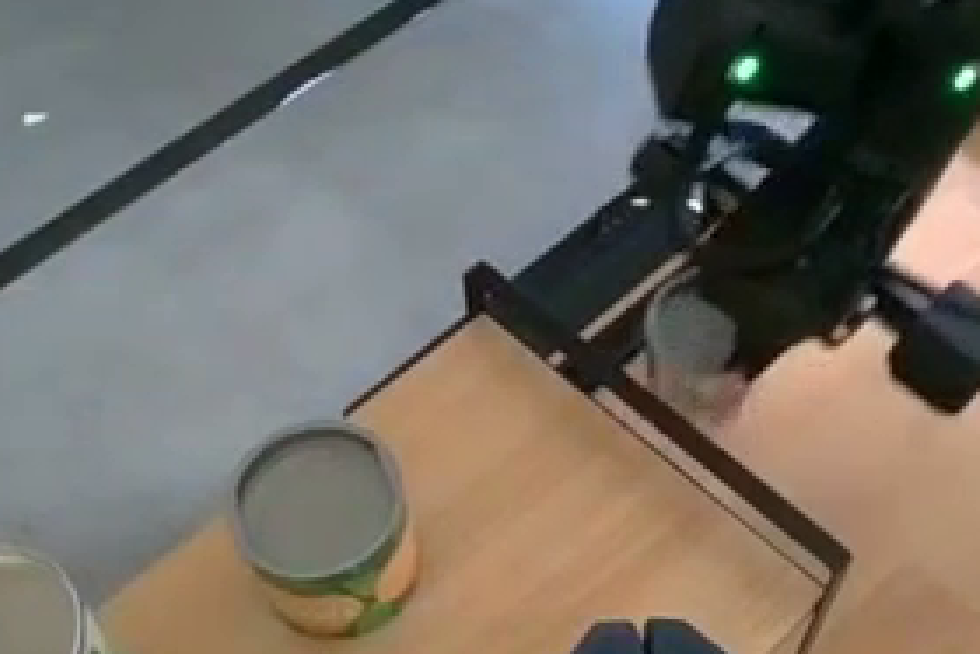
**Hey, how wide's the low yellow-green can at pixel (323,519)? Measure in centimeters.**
6.0

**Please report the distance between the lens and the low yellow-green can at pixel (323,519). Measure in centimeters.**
40.9

